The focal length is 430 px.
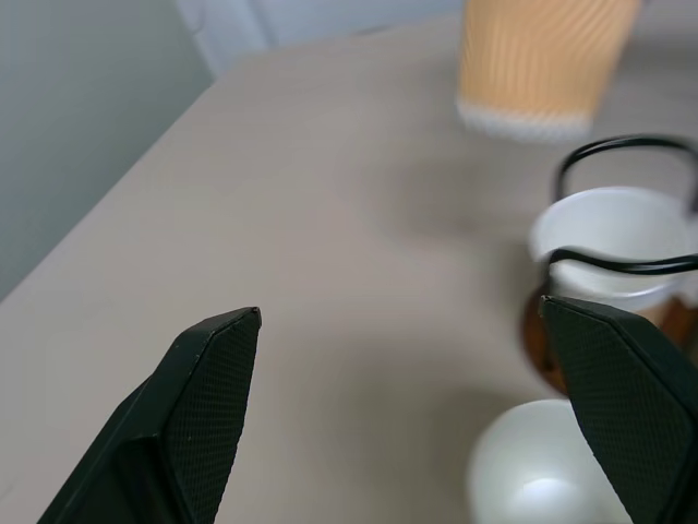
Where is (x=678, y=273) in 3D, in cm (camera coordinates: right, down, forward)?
(14.3, 0.4, 18.4)

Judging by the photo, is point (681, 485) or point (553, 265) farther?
point (553, 265)

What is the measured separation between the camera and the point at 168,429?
6.0cm

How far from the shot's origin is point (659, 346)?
0.232 feet

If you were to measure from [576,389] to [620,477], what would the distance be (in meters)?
0.02

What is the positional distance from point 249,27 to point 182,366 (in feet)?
3.50

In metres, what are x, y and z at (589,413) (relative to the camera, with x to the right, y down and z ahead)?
(0.048, 0.030, 0.085)

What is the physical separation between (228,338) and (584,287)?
0.595 ft

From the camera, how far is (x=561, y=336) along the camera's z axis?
0.10 metres

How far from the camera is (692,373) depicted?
0.07 meters

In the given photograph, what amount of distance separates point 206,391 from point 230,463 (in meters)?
0.02

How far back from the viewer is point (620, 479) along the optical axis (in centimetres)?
7.5

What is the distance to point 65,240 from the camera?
58.5 centimetres

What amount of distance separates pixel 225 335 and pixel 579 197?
0.720 ft

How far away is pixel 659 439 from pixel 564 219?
19.1 cm

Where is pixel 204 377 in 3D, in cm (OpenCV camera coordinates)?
(-2.4, 1.9, 7.1)

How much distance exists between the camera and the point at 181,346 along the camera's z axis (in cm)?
7.6

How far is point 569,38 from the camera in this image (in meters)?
0.17

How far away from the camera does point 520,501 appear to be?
0.22 m
